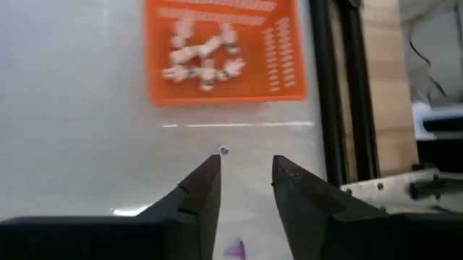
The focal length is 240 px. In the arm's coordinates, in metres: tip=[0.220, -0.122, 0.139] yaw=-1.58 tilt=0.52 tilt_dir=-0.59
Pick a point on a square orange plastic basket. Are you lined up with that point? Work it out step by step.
Square orange plastic basket: pixel (220, 53)
Going straight down, the gripper lands at: (198, 155)
Offset right in the picture ≈ 0.024 m
Offset up in the picture ≈ 0.114 m
Picture right, in the arm's axes = (cos(yaw), sin(yaw)) = (cos(-1.58), sin(-1.58)) = (-0.009, -1.000)
Picture up, in the arm's axes = (-sin(yaw), cos(yaw)) = (1.000, -0.009)
Move = offset right × picture right + offset up × picture up = 0.024 × (-0.009, -1.000) + 0.114 × (1.000, -0.009) = (0.114, -0.025) m
Target = tip + move = (0.220, -0.122) + (0.114, -0.025) = (0.334, -0.147) m
Length of the move = √(0.114² + (-0.025)²) = 0.117 m
Lined up (within 0.02 m)? 0.117 ≥ 0.02, so no
